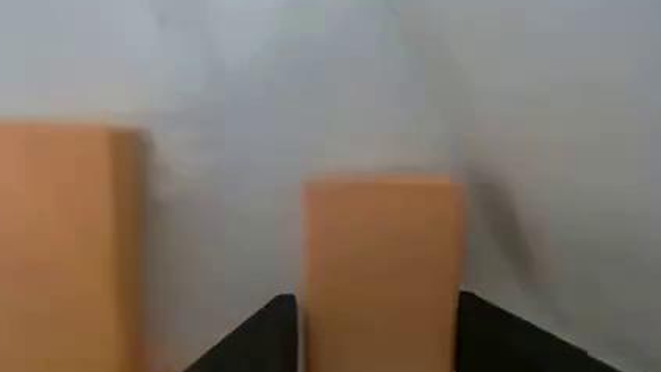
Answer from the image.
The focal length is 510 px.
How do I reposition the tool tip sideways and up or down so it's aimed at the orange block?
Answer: Right 0.1 centimeters, up 0.5 centimeters.
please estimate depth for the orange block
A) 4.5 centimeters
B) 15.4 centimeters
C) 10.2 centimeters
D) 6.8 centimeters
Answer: C)
